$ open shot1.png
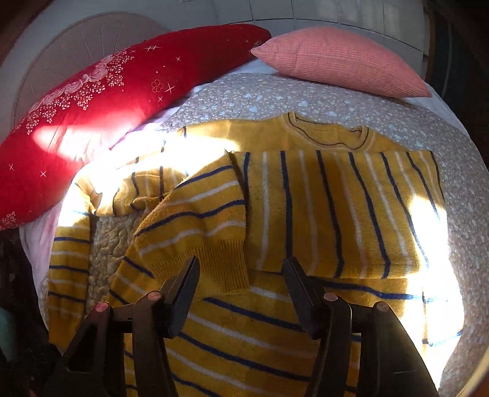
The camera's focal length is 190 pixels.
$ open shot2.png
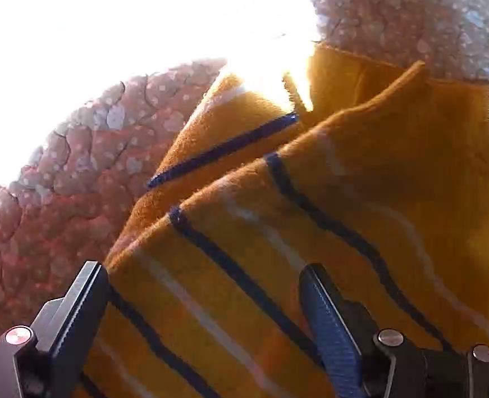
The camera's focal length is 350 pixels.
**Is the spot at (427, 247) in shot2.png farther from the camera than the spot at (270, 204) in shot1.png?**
nope

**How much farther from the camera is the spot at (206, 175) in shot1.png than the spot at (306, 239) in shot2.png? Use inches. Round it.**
2 inches

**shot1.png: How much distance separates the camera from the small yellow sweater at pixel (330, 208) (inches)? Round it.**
7 inches

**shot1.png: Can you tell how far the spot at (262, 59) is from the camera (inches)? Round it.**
14 inches

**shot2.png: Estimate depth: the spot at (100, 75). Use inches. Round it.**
7 inches

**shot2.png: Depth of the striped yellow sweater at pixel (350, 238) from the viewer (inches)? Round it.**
6 inches

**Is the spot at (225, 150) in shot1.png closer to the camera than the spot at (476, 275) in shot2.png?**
nope

